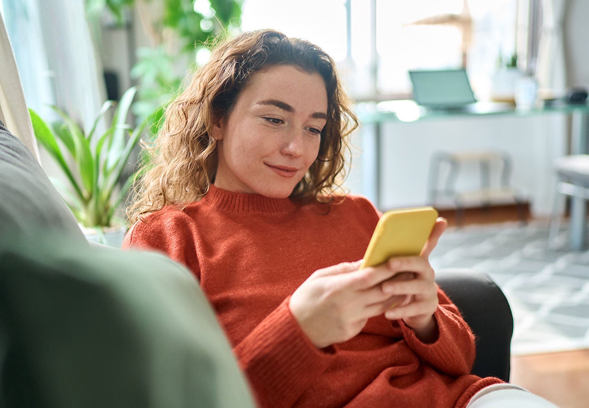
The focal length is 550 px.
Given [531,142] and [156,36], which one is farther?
[531,142]

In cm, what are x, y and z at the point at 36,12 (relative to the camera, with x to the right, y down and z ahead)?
(-111, -82, 237)

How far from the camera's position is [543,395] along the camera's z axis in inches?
71.3

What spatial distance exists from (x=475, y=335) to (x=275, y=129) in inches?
22.8

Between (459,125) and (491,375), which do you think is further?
(459,125)

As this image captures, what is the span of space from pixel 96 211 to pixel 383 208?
321 centimetres

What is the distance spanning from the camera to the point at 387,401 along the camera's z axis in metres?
0.85

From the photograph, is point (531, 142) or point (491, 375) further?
point (531, 142)

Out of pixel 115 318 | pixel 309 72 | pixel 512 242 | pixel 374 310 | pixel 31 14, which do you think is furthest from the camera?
pixel 512 242

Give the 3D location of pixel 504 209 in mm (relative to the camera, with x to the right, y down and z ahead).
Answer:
(1804, 49, 4727)

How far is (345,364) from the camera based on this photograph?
893 millimetres

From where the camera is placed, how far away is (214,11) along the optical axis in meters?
3.02

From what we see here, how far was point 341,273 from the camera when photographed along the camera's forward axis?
74 centimetres

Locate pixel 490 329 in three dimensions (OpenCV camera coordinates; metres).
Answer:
(0.40, 0.26, 1.12)

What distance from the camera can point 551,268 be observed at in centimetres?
314

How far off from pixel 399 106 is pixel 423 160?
3.62ft

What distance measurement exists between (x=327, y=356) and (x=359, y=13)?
4245 mm

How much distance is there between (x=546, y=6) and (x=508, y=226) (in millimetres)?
1864

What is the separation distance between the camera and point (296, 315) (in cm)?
73

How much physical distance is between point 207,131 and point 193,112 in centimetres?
6

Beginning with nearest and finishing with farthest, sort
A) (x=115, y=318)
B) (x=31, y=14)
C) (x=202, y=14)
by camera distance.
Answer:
(x=115, y=318) → (x=31, y=14) → (x=202, y=14)

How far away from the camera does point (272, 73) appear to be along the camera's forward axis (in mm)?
999

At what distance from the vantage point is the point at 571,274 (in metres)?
3.01
